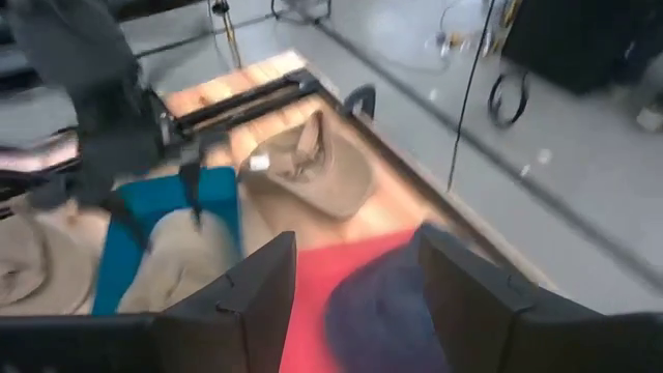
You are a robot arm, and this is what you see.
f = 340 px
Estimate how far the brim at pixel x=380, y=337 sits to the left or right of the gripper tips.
Around 50mm to the right.
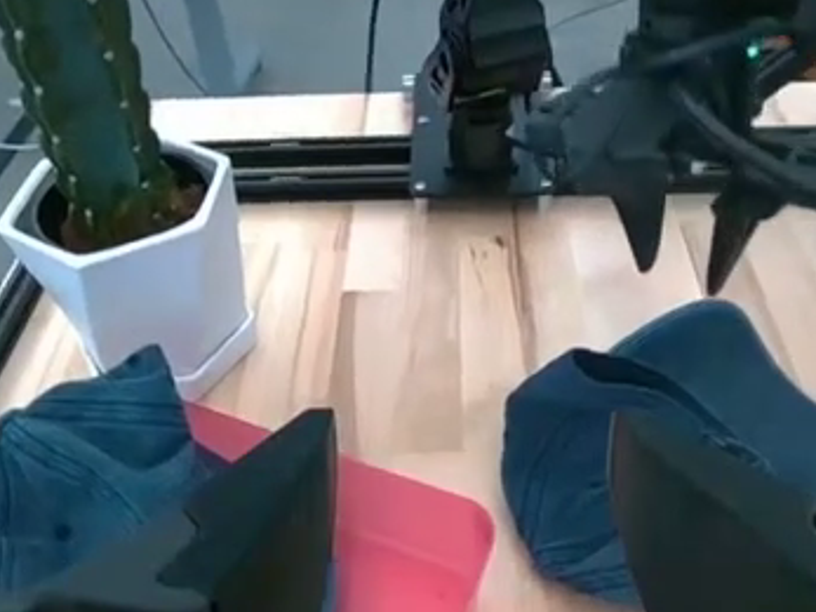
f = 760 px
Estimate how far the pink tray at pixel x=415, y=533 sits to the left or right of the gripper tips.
Around 7mm to the left.
